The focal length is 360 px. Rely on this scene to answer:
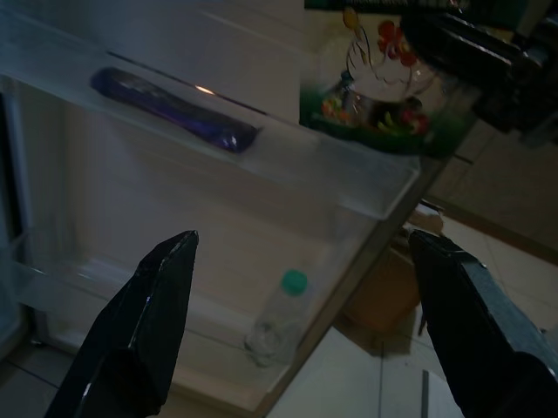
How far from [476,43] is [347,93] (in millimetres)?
94

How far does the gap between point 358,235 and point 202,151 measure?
0.183 meters

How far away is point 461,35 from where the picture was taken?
7.95 inches

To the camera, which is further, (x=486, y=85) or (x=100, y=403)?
(x=486, y=85)

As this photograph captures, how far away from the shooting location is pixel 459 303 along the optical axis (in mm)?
80

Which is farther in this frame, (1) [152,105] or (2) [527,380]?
(1) [152,105]

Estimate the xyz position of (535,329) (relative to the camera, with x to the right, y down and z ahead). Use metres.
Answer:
(0.049, 0.024, 0.068)

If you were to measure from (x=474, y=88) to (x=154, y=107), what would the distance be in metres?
0.240

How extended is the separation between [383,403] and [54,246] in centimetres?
82.2

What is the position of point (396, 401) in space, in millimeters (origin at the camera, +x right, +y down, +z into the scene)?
(288, 496, 900)

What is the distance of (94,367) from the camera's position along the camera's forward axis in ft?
0.209

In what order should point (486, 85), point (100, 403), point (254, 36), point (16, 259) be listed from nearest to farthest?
1. point (100, 403)
2. point (486, 85)
3. point (254, 36)
4. point (16, 259)

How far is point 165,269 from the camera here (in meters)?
0.088

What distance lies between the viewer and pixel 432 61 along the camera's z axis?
0.728ft

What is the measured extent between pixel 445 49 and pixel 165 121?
0.211 metres

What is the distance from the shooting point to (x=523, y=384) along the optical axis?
0.064 m

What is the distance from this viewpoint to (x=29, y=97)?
354mm

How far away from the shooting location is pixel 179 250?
0.320 ft

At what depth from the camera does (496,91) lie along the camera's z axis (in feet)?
0.654

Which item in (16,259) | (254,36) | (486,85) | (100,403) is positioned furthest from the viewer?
(16,259)

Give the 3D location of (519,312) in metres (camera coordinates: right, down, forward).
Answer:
(0.048, 0.021, 0.072)

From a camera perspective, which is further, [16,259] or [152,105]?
[16,259]
